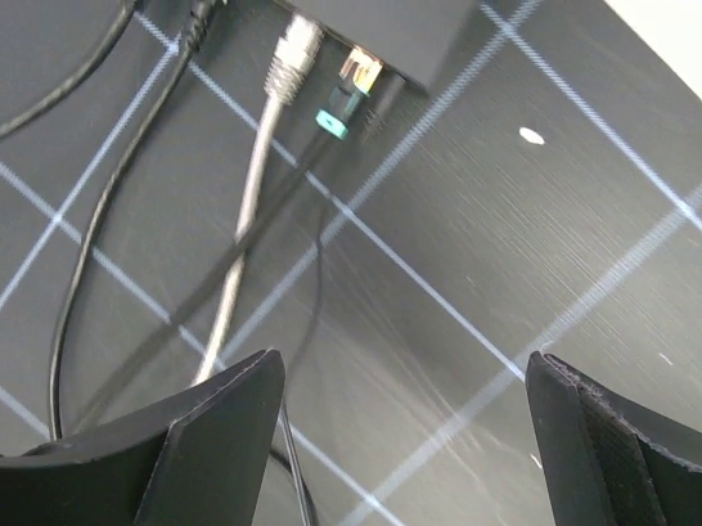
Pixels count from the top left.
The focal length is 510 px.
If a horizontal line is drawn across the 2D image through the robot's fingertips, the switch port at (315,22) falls above it.
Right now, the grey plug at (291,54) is 14.5 cm from the gripper tips.
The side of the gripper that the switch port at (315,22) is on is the left.
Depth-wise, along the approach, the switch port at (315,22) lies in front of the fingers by 13.6 cm.
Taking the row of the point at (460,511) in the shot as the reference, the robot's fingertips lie above it.
